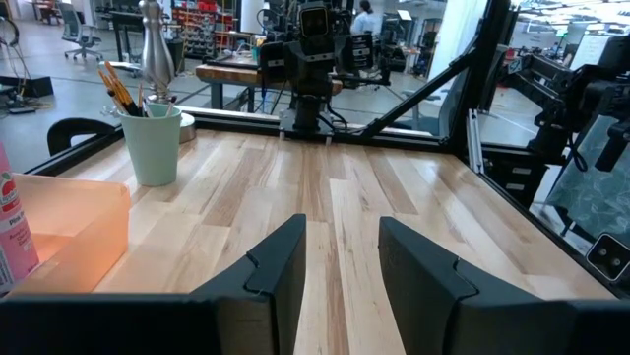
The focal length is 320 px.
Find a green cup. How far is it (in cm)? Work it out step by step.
Location: (152, 133)
Edge pixels: (129, 151), (178, 138)
Apparent size = √((178 - 129)² + (151 - 138)²) = 51 px
True size ≈ 6.8 cm
Distance = focal length · true size / apparent size = 320 · 6.8 / 51 = 42.7 cm
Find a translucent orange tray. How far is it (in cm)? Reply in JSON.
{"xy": [75, 208], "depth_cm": 34.3}
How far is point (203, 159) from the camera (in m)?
0.59
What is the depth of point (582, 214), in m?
2.37
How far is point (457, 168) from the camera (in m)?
0.70
